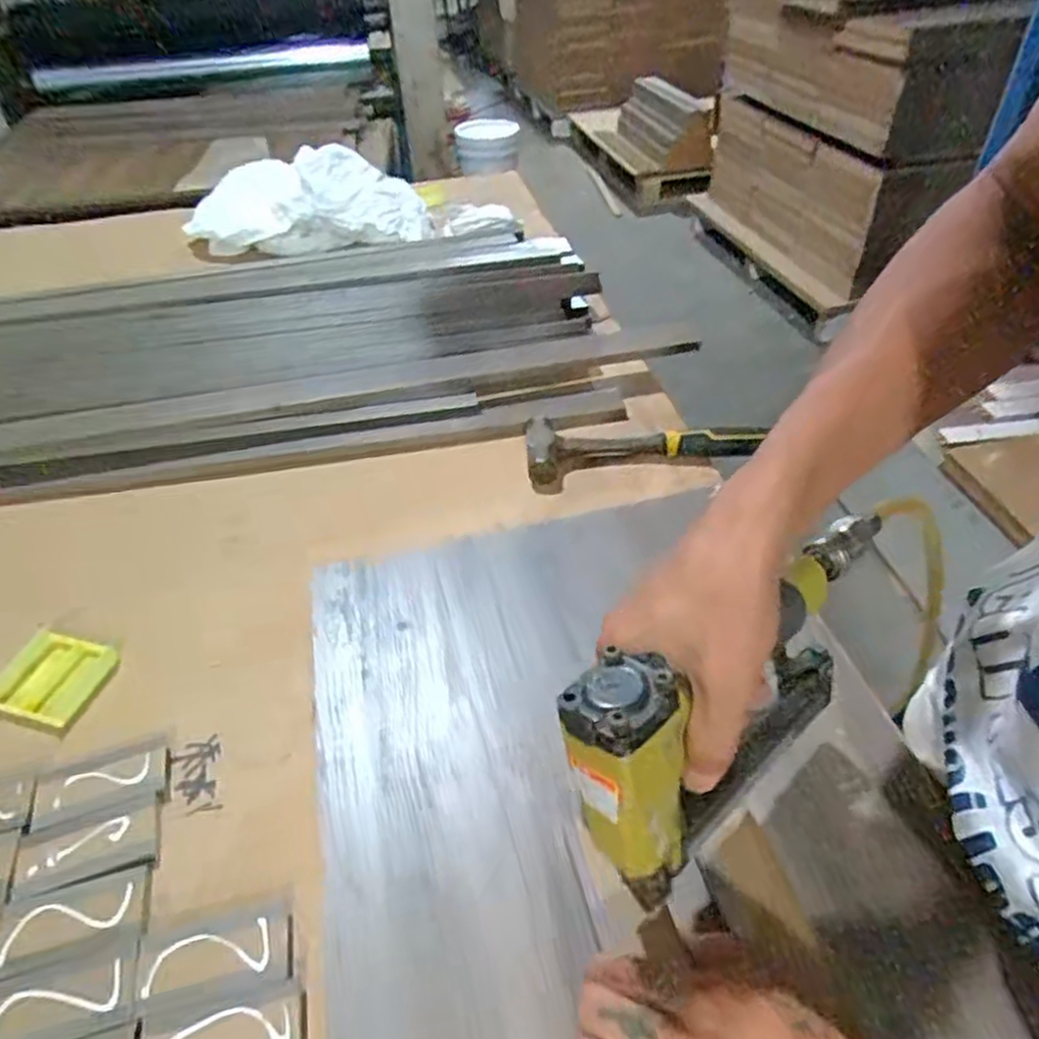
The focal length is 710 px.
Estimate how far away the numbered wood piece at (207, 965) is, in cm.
38.5
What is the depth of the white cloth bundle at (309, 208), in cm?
109.4
